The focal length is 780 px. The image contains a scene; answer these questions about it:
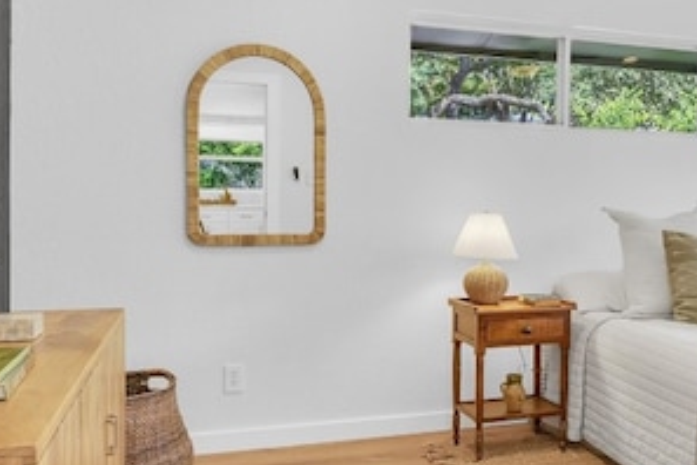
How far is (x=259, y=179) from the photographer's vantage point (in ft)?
11.8

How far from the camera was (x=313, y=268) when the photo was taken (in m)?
3.64

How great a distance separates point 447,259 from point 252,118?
1113mm

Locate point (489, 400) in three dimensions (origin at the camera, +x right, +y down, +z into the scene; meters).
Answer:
(0.70, 0.82, 3.79)

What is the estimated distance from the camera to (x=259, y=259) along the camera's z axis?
11.8 ft

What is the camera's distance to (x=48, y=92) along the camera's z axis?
341 cm

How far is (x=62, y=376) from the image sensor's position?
1.79 meters

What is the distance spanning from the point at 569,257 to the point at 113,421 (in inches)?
92.2

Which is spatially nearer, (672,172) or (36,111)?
(36,111)

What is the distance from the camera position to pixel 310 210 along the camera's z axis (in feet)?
11.9

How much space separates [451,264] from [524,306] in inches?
21.0

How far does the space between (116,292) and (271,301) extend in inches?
24.6

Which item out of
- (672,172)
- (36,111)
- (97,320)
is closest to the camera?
(97,320)

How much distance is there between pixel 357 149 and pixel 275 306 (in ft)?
2.62

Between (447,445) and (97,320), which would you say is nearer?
(97,320)

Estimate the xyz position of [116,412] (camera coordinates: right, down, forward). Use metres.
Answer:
(-0.67, 0.54, 2.54)

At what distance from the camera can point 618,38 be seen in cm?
399

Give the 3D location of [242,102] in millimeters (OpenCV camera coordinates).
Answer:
(-438, -570, 3540)

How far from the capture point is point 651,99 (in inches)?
160

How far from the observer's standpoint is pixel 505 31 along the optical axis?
387cm

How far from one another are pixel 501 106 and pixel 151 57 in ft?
5.38

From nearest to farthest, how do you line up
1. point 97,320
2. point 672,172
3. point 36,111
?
point 97,320 < point 36,111 < point 672,172

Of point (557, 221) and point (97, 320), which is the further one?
point (557, 221)
